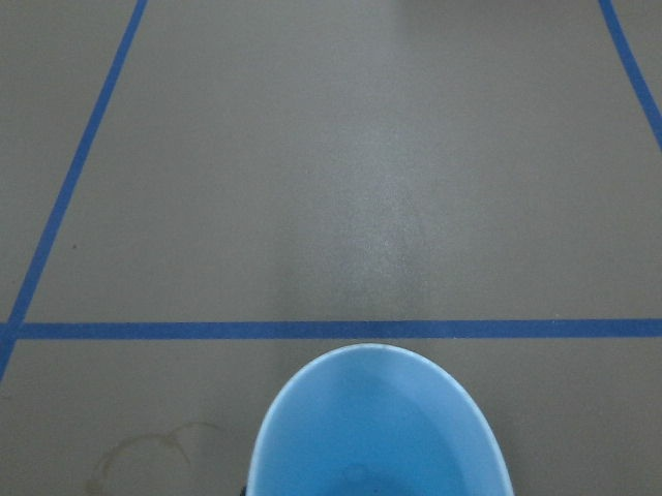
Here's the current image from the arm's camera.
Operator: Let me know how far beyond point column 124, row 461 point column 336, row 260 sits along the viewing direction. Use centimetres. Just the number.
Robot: 4.7
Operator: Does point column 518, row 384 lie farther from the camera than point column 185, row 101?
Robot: no
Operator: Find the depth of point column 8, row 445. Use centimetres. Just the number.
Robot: 24.3
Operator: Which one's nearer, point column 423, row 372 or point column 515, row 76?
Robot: point column 423, row 372
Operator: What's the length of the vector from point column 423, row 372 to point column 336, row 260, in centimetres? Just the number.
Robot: 14.3
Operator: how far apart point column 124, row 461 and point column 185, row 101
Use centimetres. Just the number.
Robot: 25.0
